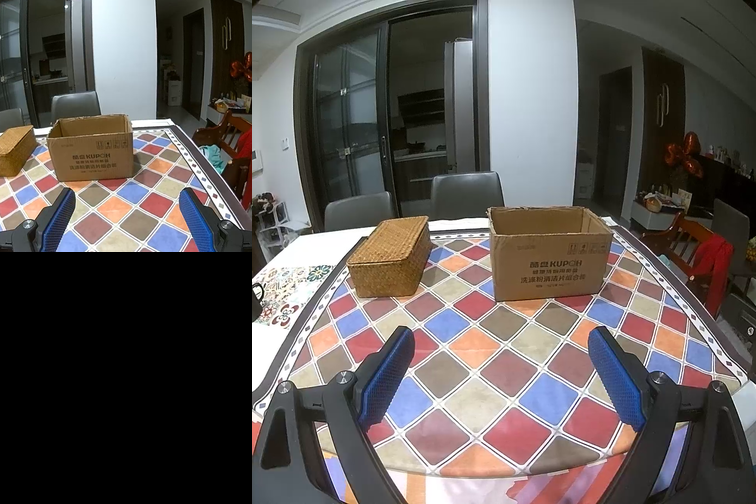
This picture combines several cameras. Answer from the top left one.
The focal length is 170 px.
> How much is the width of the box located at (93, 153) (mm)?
228 mm
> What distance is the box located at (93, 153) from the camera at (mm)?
444 mm
